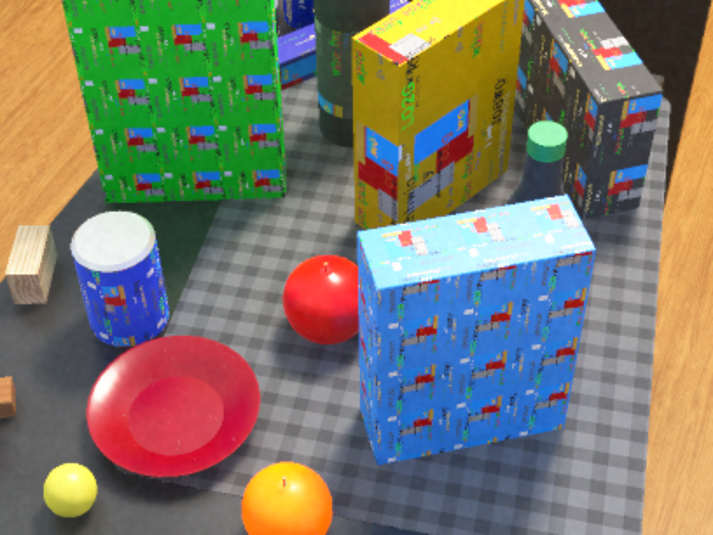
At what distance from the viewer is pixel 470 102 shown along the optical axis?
1.15m

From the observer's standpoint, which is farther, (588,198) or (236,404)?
(588,198)

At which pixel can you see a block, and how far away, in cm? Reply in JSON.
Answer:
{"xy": [32, 264], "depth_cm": 113.8}

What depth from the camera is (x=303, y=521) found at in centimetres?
93.6

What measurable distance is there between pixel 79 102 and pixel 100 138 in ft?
4.46

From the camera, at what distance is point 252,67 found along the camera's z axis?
3.705ft

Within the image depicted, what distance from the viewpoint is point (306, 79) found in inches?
54.43

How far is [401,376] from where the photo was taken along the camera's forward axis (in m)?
0.95

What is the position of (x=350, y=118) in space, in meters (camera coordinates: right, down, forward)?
(-0.006, -0.156, 1.275)

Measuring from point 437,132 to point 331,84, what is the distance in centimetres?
16.6

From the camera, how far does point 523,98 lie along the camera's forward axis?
130.8 cm

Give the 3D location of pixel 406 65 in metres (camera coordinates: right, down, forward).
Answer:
(0.042, -0.171, 1.040)

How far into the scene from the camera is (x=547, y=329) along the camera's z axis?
952mm

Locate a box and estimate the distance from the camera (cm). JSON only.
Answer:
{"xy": [586, 93], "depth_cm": 113.8}

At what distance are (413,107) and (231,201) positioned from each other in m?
0.26

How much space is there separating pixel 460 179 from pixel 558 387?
0.28m

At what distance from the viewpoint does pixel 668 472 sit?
1.88 m
